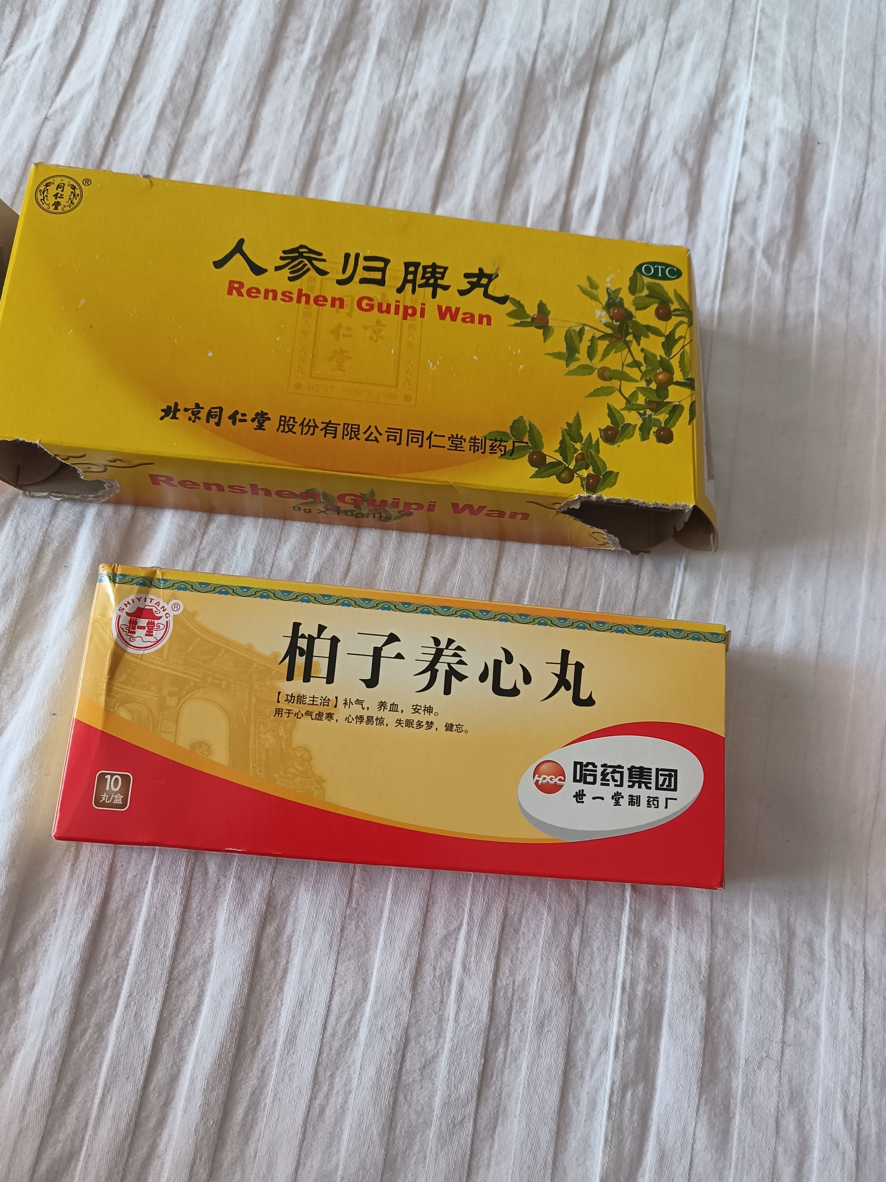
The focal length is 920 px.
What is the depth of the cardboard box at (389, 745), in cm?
23.4
